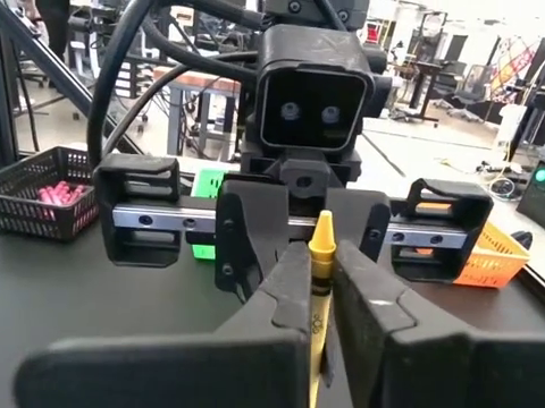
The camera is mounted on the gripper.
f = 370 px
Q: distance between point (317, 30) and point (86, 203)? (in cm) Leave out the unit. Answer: 34.7
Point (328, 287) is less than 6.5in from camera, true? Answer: Yes.
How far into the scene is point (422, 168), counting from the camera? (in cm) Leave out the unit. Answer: 331.7
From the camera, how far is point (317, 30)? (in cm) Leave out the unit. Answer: 17.0
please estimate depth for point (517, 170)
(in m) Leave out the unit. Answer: 3.381
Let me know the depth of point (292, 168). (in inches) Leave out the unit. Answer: 6.5
